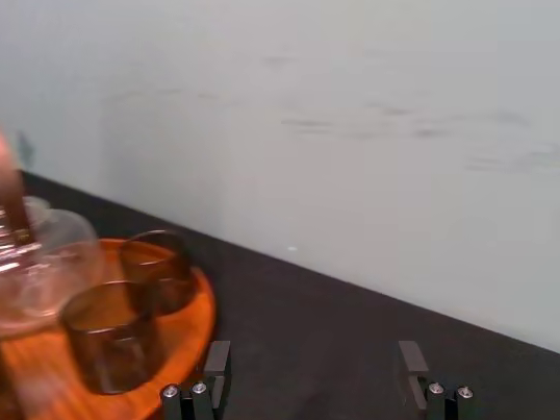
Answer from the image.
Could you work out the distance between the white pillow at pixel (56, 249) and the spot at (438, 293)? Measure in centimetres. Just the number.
Can't see any white pillow

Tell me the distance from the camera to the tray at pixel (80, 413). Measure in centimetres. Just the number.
29

